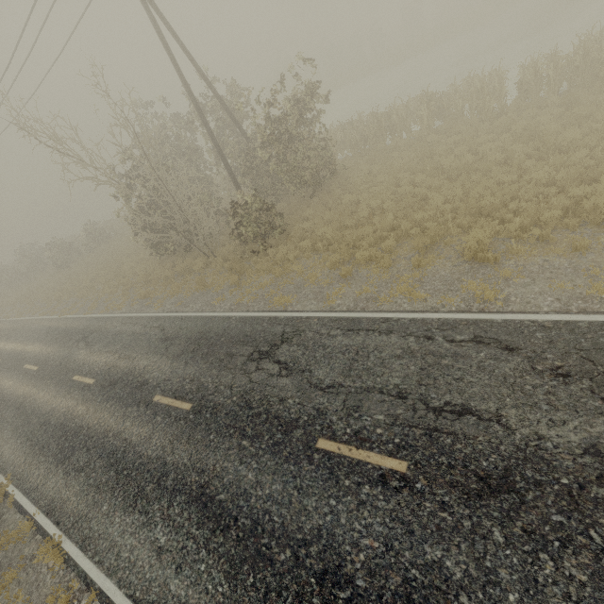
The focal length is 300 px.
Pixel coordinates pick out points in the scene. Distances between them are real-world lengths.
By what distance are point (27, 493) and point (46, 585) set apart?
10.7 feet

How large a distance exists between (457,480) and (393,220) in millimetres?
9323

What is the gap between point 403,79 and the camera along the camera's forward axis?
30.8m

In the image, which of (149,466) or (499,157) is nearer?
(149,466)

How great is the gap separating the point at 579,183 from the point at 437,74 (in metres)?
24.0

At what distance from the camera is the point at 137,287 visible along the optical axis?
1788cm

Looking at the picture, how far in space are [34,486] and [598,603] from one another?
12627 mm

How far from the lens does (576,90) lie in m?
12.7

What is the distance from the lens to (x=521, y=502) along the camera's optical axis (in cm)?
426

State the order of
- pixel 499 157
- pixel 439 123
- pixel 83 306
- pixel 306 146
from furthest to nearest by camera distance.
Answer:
pixel 83 306 > pixel 439 123 > pixel 306 146 > pixel 499 157

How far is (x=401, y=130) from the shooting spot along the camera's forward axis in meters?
17.9

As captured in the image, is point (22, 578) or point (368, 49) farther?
point (368, 49)

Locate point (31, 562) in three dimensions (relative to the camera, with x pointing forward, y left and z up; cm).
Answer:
(724, 648, -625)

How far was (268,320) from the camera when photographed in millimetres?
9984

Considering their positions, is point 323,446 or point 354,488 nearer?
point 354,488

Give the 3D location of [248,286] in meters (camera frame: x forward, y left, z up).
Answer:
(12.55, 2.22, 0.65)

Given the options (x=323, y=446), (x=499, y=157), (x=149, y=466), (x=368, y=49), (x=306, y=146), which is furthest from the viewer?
(x=368, y=49)

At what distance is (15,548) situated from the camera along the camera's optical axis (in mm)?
7742

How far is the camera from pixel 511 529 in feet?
13.5

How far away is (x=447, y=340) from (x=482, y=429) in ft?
6.75
